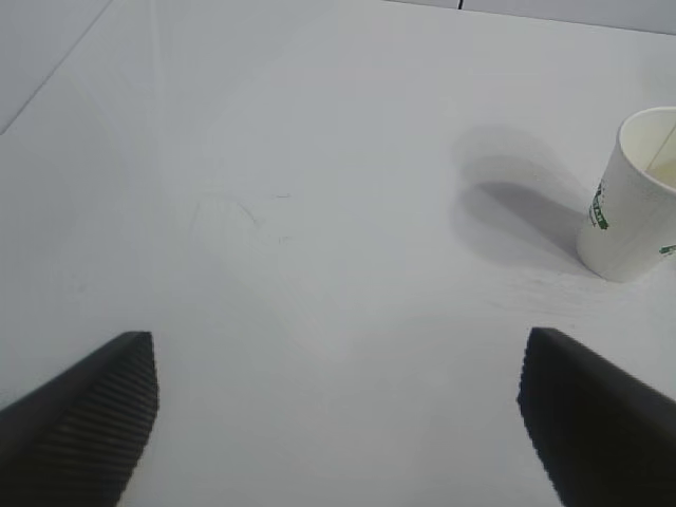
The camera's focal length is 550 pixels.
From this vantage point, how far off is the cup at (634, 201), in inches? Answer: Its depth is about 14.3 in.
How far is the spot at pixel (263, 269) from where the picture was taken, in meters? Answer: About 0.430 m.
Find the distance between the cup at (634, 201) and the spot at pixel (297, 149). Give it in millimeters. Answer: Straight line: 284 mm.
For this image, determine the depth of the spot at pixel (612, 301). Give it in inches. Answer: 16.6 in from the camera.
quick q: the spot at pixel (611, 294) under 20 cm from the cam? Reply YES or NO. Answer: NO.
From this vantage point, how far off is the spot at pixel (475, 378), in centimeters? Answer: It's 38.3 cm away.
